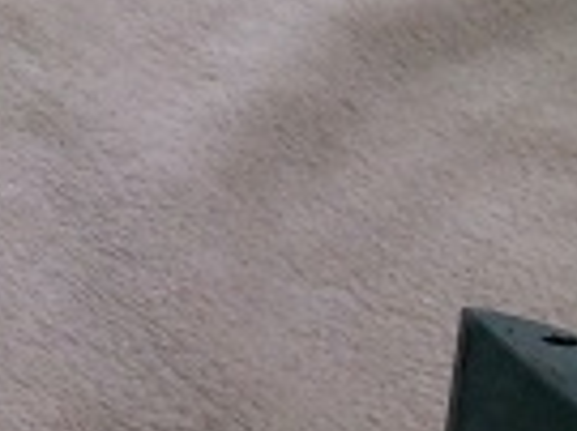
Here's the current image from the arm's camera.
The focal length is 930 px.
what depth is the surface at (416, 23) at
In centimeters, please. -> 27.8 cm
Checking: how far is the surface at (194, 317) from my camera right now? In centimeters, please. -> 19.1 cm
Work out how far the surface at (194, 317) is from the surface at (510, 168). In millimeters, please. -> 94 mm
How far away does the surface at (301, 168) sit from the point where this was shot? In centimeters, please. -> 22.9 cm
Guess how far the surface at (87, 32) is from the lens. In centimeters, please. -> 25.0 cm
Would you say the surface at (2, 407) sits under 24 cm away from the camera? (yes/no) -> yes
